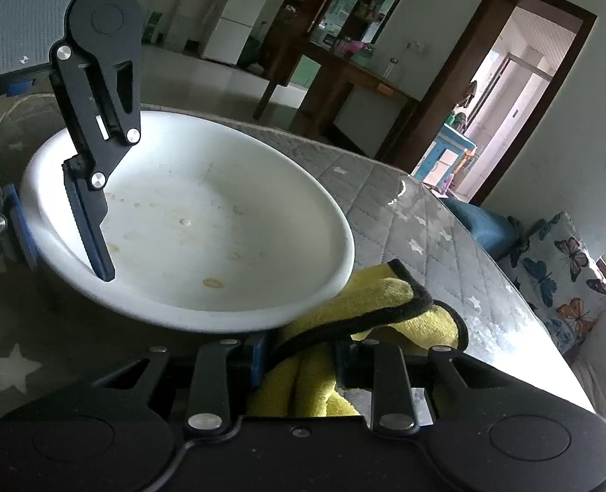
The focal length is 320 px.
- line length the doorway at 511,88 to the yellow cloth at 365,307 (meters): 4.4
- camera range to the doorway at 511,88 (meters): 3.1
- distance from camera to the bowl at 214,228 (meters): 0.2
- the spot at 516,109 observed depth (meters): 3.2
